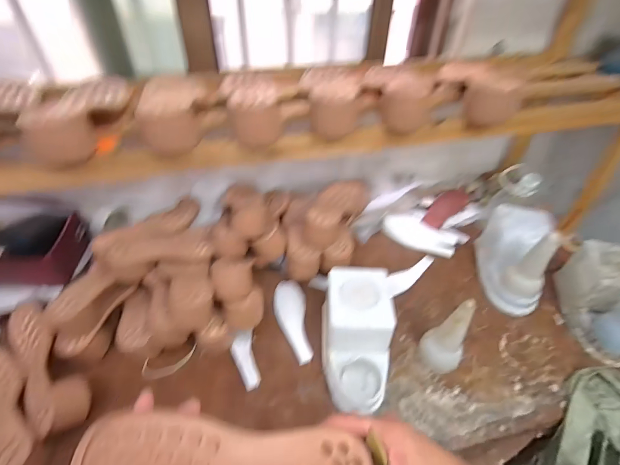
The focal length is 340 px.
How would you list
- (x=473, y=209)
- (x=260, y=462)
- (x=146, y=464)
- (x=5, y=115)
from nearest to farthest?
(x=146, y=464), (x=260, y=462), (x=5, y=115), (x=473, y=209)

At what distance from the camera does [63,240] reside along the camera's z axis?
0.66m

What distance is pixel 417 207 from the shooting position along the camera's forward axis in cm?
87.2

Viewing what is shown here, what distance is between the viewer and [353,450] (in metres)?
0.33

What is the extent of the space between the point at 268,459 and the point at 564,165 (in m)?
1.19

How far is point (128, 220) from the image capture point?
2.449ft

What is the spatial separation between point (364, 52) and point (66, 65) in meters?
0.66

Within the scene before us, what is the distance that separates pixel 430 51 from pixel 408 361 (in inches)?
27.17

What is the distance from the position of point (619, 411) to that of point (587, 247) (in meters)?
0.28

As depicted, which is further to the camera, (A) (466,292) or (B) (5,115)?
(A) (466,292)

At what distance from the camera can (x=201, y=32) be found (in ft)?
2.17

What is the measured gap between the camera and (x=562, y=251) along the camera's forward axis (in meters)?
0.78

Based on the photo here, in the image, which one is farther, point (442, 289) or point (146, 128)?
point (442, 289)

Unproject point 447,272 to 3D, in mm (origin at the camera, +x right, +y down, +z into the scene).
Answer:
(297, 86, 736)

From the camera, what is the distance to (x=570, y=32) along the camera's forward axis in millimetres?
775

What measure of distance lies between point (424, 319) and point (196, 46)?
69.9cm

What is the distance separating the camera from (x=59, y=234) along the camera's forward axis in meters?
0.65

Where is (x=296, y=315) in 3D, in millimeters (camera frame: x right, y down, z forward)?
(-26, 156, 637)

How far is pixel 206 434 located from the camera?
1.022 ft

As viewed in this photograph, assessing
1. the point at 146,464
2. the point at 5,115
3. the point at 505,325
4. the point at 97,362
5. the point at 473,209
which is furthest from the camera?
the point at 473,209

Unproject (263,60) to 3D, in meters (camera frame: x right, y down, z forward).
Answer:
(-0.111, -0.411, 0.815)

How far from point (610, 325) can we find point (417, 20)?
765 millimetres

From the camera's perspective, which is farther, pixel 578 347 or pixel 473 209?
pixel 473 209
